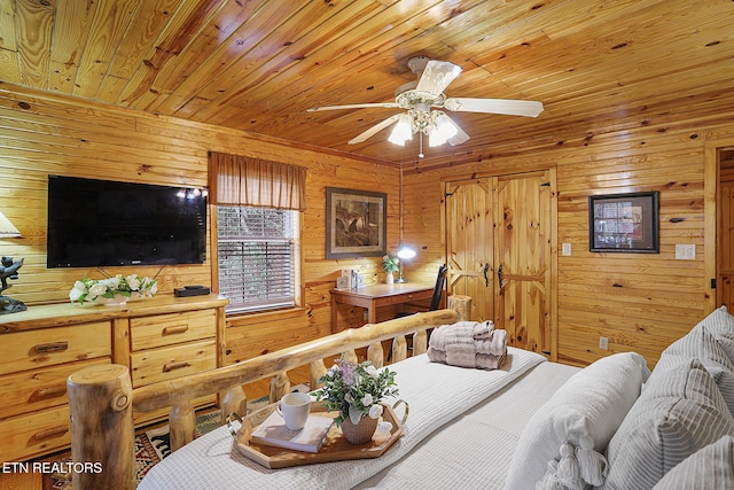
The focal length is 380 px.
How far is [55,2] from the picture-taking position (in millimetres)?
1696

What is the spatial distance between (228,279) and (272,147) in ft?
4.65

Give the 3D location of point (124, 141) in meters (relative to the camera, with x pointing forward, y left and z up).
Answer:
(3.02, 1.94, 0.83)

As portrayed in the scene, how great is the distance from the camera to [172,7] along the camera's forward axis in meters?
1.72

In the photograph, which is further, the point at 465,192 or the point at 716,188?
the point at 465,192

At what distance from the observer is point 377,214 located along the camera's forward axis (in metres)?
5.05

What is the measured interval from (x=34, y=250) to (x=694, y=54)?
4427 millimetres

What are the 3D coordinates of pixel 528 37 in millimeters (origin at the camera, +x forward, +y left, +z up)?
(2000, -854, 1100)

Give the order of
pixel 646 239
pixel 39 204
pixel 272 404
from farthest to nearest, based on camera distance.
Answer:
pixel 646 239 > pixel 39 204 > pixel 272 404

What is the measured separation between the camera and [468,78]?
2.49 meters

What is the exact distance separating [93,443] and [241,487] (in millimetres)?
476

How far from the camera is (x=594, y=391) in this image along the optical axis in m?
1.12

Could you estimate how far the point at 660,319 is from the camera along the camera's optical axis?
335 cm

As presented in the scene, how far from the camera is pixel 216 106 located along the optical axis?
9.72 feet

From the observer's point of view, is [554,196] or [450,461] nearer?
[450,461]

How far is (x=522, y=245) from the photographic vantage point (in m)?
4.22

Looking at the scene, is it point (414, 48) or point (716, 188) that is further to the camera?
point (716, 188)

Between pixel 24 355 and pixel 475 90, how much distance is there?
3.34 metres

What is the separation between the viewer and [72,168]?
2.80 m

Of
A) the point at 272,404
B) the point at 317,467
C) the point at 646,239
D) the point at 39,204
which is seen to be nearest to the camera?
the point at 317,467

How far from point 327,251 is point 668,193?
11.0 feet

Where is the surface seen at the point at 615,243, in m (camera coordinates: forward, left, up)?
(3.58, -2.36, 0.01)

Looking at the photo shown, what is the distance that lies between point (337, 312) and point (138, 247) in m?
2.22
